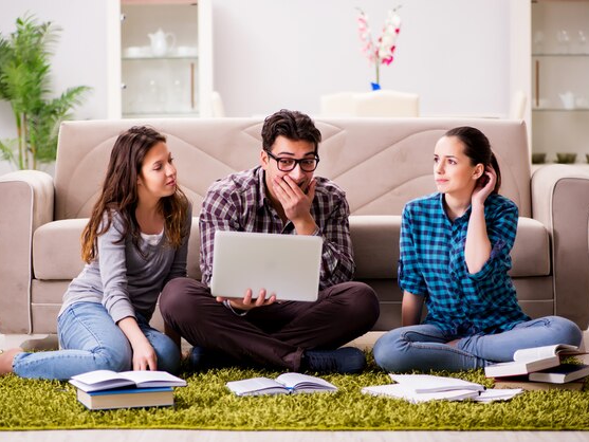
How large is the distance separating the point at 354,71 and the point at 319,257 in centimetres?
787

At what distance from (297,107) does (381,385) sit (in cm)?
784

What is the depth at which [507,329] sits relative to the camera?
4.19 meters

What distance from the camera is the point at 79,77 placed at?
11.4 meters

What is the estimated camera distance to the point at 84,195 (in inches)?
225

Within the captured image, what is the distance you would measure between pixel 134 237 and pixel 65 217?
58.1 inches

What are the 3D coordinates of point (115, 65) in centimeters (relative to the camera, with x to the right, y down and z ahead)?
(-120, -105, 1065)

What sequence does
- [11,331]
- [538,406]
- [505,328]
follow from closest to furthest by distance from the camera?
[538,406]
[505,328]
[11,331]

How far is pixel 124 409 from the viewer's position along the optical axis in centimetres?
345

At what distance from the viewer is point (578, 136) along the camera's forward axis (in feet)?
36.7

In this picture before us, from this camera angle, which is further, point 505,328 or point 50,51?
point 50,51

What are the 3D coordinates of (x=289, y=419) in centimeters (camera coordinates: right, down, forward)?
(-1, 42, 333)

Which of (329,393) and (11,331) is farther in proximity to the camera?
(11,331)

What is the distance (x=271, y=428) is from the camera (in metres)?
3.29

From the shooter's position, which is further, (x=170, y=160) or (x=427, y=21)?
(x=427, y=21)

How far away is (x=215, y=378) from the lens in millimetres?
4014

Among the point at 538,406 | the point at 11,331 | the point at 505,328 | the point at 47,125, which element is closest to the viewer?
the point at 538,406

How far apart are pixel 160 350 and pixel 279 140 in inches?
24.5

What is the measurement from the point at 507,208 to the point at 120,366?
3.76 ft

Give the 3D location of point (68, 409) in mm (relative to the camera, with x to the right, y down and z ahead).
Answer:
(-498, 415, 3473)

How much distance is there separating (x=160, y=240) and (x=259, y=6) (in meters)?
7.46

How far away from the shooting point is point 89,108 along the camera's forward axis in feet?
37.5

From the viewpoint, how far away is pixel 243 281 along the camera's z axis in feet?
12.6
